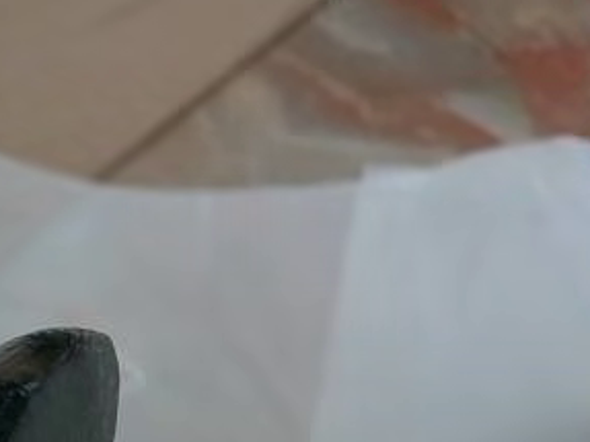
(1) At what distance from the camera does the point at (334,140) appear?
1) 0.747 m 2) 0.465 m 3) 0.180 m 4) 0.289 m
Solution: 3) 0.180 m
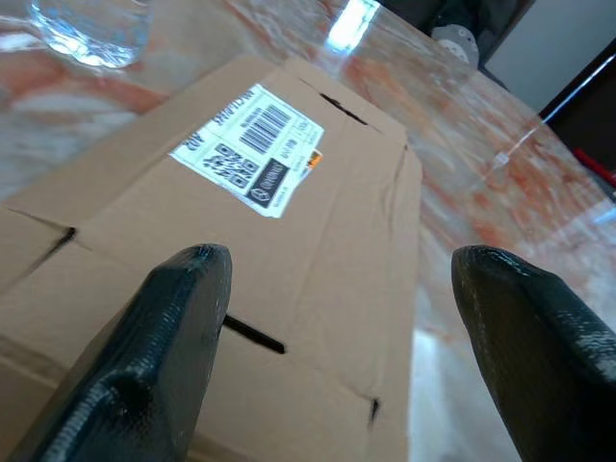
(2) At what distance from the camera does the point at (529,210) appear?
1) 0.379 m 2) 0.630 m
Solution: 1) 0.379 m
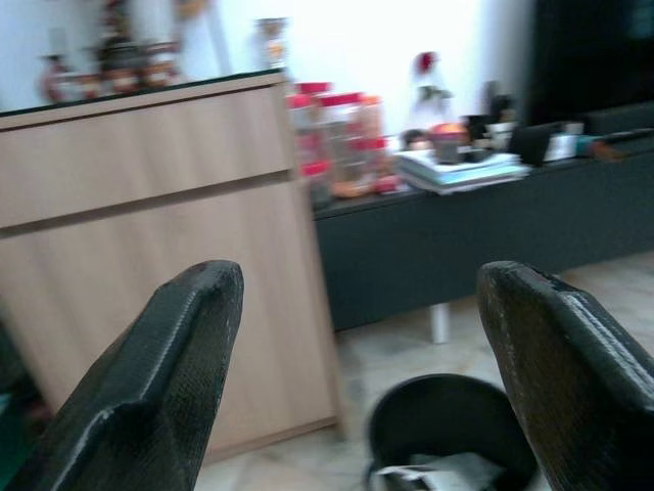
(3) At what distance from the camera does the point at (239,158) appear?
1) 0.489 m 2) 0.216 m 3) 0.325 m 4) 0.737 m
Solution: 4) 0.737 m
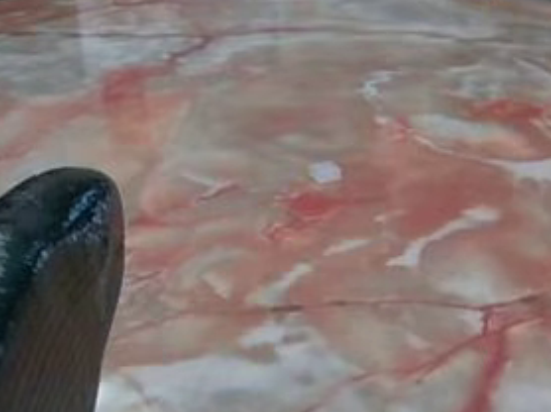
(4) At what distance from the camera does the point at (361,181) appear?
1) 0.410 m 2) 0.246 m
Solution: 1) 0.410 m
